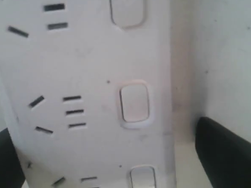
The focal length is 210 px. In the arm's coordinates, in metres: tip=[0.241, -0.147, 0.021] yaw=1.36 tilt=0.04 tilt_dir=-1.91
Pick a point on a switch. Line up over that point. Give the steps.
Switch: at (135, 103)
Going straight down, the gripper lands at: (116, 132)
Error right in the picture ~ 0.008 m
Error up in the picture ~ 0.030 m
Picture right, in the arm's axes = (cos(yaw), sin(yaw)) = (cos(1.36), sin(1.36)) = (0.209, 0.978)
Picture up, in the arm's axes = (-sin(yaw), cos(yaw)) = (-0.978, 0.209)
Move = error right * picture right + error up * picture up = 0.008 * (0.209, 0.978) + 0.030 * (-0.978, 0.209) = (-0.028, 0.014) m
New position = tip + move = (0.241, -0.147) + (-0.028, 0.014) = (0.213, -0.133) m
Distance to move = sqrt((-0.028)**2 + 0.014**2) = 0.031 m
Lined up before the move (within 0.02 m)? 0.031 >= 0.02, so no
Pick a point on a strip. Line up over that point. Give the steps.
Strip: at (85, 69)
Going straight down, the gripper lands at: (116, 132)
Error right in the picture ~ -0.012 m
Error up in the picture ~ 0.046 m
Picture right, in the arm's axes = (cos(yaw), sin(yaw)) = (cos(1.36), sin(1.36)) = (0.209, 0.978)
Picture up, in the arm's axes = (-sin(yaw), cos(yaw)) = (-0.978, 0.209)
Move = error right * picture right + error up * picture up = -0.012 * (0.209, 0.978) + 0.046 * (-0.978, 0.209) = (-0.047, -0.002) m
New position = tip + move = (0.241, -0.147) + (-0.047, -0.002) = (0.194, -0.149) m
Distance to move = sqrt((-0.047)**2 + (-0.002)**2) = 0.047 m
Lined up before the move (within 0.02 m)? 0.047 >= 0.02, so no
